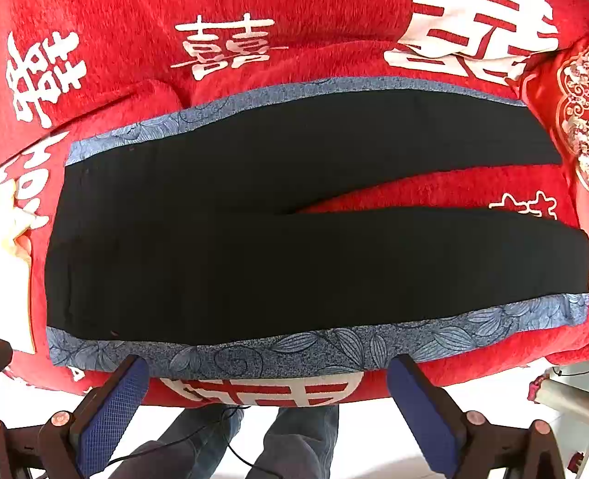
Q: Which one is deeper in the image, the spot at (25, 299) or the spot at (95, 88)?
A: The spot at (95, 88).
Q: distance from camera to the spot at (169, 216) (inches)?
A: About 12.3 inches.
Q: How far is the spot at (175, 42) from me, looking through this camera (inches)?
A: About 13.8 inches.
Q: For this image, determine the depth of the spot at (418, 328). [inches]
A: About 10.6 inches.
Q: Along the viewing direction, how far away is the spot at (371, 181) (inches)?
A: About 12.3 inches.
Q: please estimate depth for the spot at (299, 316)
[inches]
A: About 10.8 inches.
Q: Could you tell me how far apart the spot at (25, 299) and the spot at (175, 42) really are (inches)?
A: About 19.0 inches.
